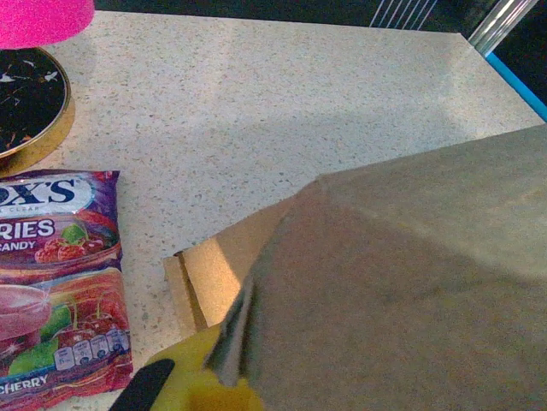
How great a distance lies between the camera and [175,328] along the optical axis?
22.2 cm

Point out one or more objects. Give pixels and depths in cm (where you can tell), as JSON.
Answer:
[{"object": "purple snack packet", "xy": [52, 282], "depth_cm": 18.8}, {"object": "cardboard", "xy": [410, 282]}]

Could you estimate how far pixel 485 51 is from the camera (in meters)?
0.64

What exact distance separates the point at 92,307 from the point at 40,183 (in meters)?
0.09

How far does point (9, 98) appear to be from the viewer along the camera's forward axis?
0.26 m

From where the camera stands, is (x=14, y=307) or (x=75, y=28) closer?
(x=75, y=28)

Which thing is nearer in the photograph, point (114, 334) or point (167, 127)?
point (114, 334)

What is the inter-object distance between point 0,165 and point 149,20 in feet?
0.81

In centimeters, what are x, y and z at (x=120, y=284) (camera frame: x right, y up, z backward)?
(-9.3, -4.9, -20.3)

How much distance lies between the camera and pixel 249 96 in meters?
0.37

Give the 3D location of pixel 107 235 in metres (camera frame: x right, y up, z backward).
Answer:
(-0.107, -0.020, -0.213)

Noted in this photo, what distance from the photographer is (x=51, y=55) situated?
317mm

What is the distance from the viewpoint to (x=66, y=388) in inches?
6.75

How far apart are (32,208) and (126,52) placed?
0.22 m

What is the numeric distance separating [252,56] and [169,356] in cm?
39.9

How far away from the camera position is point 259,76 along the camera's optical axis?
38.9cm

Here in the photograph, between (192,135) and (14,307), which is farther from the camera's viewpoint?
(192,135)

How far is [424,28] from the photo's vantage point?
587 millimetres
